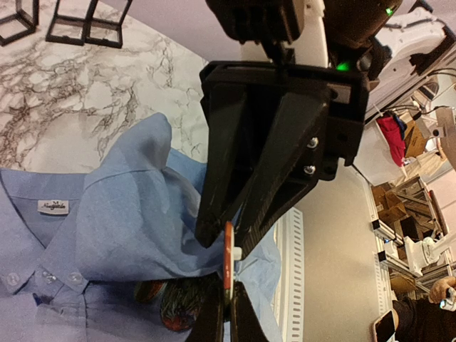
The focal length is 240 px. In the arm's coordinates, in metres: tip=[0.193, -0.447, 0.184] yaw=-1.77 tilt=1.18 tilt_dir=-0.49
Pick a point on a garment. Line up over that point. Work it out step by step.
Garment: at (50, 303)
Going straight down, the gripper lands at: (141, 304)
Gap right in the picture ≈ -0.075 m
Gap up in the picture ≈ -0.016 m
Picture right, in the arm's axes = (cos(yaw), sin(yaw)) = (cos(-1.77), sin(-1.77)) = (-0.198, -0.980)
Picture up, in the arm's axes = (-sin(yaw), cos(yaw)) = (0.980, -0.198)
Move = gap right × picture right + gap up × picture up = -0.075 × (-0.198, -0.980) + (-0.016) × (0.980, -0.198) = (-0.001, 0.077) m
Goal = tip + move = (0.193, -0.447) + (-0.001, 0.077) = (0.192, -0.370) m
Length of the move = √((-0.001)² + 0.077²) = 0.077 m
Lined up already (within 0.02 m)? 0.077 ≥ 0.02, so no
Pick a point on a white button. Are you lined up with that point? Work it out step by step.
White button: at (75, 277)
Going straight down, the gripper lands at: (141, 304)
Gap right in the picture ≈ -0.059 m
Gap up in the picture ≈ 0.010 m
Picture right, in the arm's axes = (cos(yaw), sin(yaw)) = (cos(-1.77), sin(-1.77)) = (-0.198, -0.980)
Picture up, in the arm's axes = (-sin(yaw), cos(yaw)) = (0.980, -0.198)
Move = gap right × picture right + gap up × picture up = -0.059 × (-0.198, -0.980) + 0.010 × (0.980, -0.198) = (0.021, 0.056) m
Goal = tip + move = (0.193, -0.447) + (0.021, 0.056) = (0.214, -0.391) m
Length of the move = √(0.021² + 0.056²) = 0.060 m
Lined up (within 0.02 m)? 0.060 ≥ 0.02, so no
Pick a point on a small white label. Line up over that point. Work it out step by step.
Small white label: at (54, 206)
Going straight down, the gripper lands at: (141, 304)
Gap right in the picture ≈ -0.098 m
Gap up in the picture ≈ 0.076 m
Picture right, in the arm's axes = (cos(yaw), sin(yaw)) = (cos(-1.77), sin(-1.77)) = (-0.198, -0.980)
Picture up, in the arm's axes = (-sin(yaw), cos(yaw)) = (0.980, -0.198)
Move = gap right × picture right + gap up × picture up = -0.098 × (-0.198, -0.980) + 0.076 × (0.980, -0.198) = (0.094, 0.081) m
Goal = tip + move = (0.193, -0.447) + (0.094, 0.081) = (0.287, -0.366) m
Length of the move = √(0.094² + 0.081²) = 0.124 m
Lined up already (within 0.02 m)? 0.124 ≥ 0.02, so no
